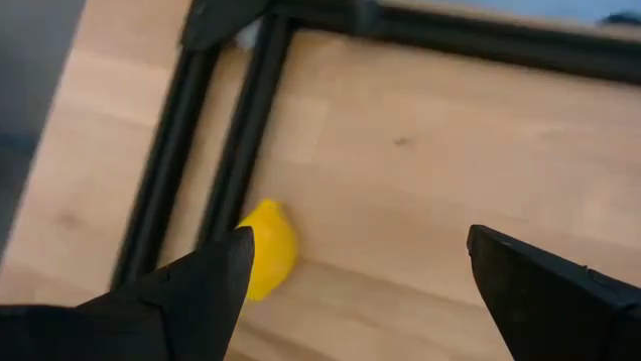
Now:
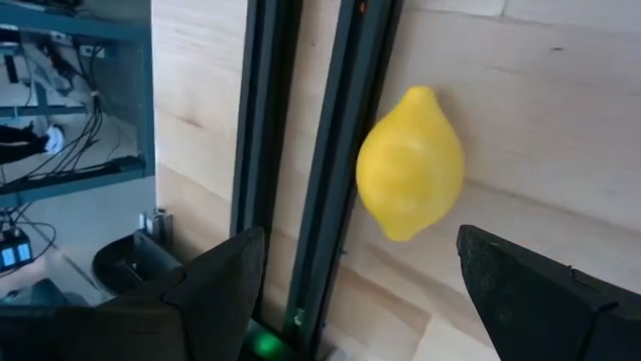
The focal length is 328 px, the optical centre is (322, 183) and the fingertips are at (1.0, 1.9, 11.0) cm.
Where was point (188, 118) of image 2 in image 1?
[67, 214]
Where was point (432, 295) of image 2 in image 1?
[283, 352]
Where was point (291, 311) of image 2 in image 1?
out of view
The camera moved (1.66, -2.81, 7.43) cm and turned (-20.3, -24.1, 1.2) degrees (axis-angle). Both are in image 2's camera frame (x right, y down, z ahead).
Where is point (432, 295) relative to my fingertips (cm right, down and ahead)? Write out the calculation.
In image 1: (283, 352)
Lens distortion: small
Corrected for the turn = (283, 352) rotated by (20.3, 24.1, -1.2) degrees = (425, 225)
Shift in y = 225 - 295 = -70 px
Pixels from centre = 225 - 183 = 42 px
Depth = (focal length * move down - pixels from centre * move ahead) / shift = (328 * (-2.81) - 42 * 7.43) / (-70) = (-921.68 - 312.06) / (-70) = -1233.74 / (-70) = 17.6 cm
Right of the camera = (x - centre x) * depth / focal length = (432 - 322) * 17.6 / 328 = 5.9 cm
Down from the camera = (y - centre y) * depth / focal length = (295 - 183) * 17.6 / 328 = 6.0 cm
Offset = (right, down, depth) - fingertips = (5.9, 6.0, 17.6) - (1.0, 1.9, 11.0) = (4.9, 4.1, 6.6) cm
Would the fingertips close on that exact spot? no
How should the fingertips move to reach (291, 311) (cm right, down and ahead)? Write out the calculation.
In image 1: out of view, so can't triangulate
Estimated depth ≈ 21.0 cm
Right of the camera = (x - centre x) * depth / focal length = (291 - 322) * 21.0 / 328 = -2.0 cm
Down from the camera = (y - centre y) * depth / focal length = (311 - 183) * 21.0 / 328 = 8.2 cm
Offset = (right, down, depth) - fingertips = (-2.0, 8.2, 21.0) - (1.0, 1.9, 11.0) = (-3.0, 6.3, 10.0) cm
Would the fingertips close on that exact spot? no
